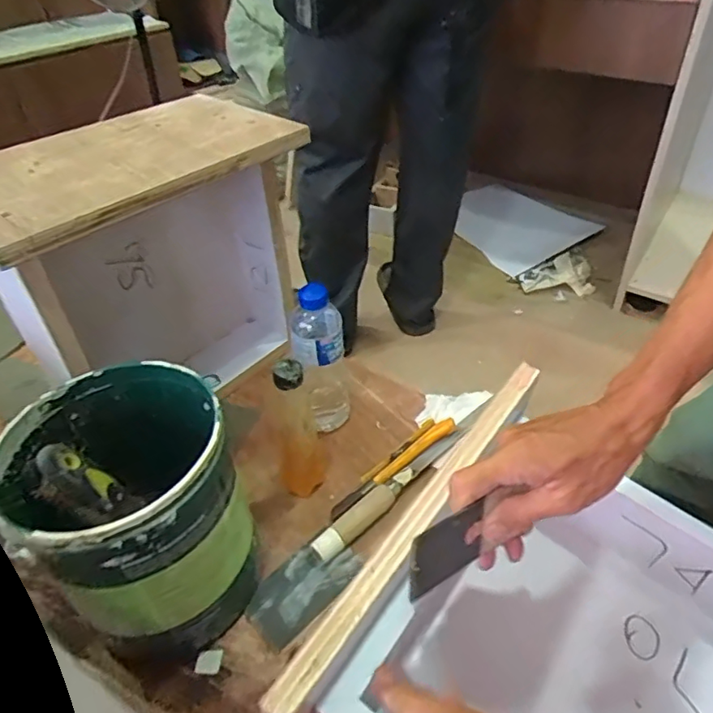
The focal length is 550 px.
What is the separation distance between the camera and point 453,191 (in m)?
1.285

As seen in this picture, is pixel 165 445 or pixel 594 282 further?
pixel 594 282

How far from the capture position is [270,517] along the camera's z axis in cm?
65.9

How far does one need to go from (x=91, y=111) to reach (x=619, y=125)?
204.9 centimetres

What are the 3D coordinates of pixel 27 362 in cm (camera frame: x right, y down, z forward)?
(-46.6, 0.6, 84.1)

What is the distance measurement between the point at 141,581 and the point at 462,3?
94.5 cm

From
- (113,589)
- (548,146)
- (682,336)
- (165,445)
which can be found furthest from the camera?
(548,146)

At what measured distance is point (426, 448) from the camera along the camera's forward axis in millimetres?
701

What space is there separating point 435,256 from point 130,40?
1.573 m

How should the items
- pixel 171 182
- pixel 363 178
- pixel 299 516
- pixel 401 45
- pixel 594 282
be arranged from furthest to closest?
pixel 594 282 → pixel 363 178 → pixel 401 45 → pixel 299 516 → pixel 171 182

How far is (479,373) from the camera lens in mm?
1405

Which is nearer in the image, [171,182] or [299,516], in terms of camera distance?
[171,182]

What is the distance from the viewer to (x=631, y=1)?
1.024 metres

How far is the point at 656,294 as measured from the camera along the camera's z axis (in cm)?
148.2

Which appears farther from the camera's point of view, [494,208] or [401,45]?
[494,208]

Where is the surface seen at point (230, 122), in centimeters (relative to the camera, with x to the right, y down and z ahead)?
(-14.8, -27.9, 65.6)

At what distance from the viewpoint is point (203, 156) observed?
1.888 ft

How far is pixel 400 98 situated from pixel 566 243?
956 millimetres

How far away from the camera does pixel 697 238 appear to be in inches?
58.00

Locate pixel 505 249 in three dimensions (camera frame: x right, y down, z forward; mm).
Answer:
(512, -368, 1838)

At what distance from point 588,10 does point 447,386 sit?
2.887 feet

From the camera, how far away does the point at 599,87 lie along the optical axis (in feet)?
6.188

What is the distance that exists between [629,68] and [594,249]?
72.7 cm
